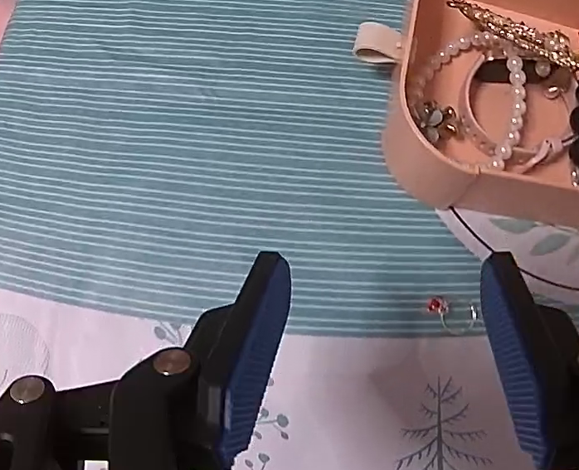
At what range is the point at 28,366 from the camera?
21.3cm

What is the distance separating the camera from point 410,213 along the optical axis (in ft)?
0.75

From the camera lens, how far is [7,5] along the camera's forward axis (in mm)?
418

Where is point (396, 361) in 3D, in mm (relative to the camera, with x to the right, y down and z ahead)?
(44, 56, 212)

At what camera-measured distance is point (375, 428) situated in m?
0.20

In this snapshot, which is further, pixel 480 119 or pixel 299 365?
pixel 480 119

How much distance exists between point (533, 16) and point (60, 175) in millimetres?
274

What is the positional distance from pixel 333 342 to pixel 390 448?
0.05 m

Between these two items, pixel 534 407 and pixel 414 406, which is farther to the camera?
pixel 414 406

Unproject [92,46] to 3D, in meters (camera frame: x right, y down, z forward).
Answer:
(-0.112, -0.095, 0.251)

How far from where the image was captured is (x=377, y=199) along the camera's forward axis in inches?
9.03

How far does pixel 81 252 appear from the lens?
0.741 feet

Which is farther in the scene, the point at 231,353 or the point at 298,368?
the point at 298,368

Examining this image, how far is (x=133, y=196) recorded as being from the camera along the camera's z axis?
0.23m

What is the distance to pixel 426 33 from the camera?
246 mm

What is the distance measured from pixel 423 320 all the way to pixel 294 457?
8.2 cm

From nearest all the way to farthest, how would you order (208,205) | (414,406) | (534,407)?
1. (534,407)
2. (414,406)
3. (208,205)

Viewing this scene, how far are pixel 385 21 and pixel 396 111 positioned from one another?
8.5 cm

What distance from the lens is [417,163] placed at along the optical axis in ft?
0.65

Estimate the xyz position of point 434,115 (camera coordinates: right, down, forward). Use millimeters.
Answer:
(64, -52, 214)

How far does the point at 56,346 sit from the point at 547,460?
0.682 feet

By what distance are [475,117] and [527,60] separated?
1.56 inches

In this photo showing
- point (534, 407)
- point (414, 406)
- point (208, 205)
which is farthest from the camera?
point (208, 205)
